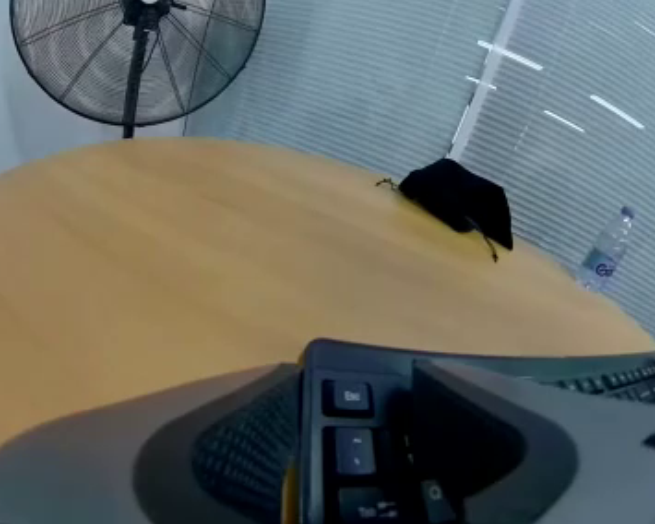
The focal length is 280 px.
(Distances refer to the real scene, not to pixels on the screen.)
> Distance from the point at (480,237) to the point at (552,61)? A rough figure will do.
Around 23 inches.
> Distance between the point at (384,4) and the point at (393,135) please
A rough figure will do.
About 16 inches apart.
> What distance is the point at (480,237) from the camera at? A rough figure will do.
Roughly 19 inches.
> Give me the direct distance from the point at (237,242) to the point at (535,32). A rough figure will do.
That's roughly 36 inches.
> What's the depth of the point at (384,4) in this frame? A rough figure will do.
Depth: 24 inches.
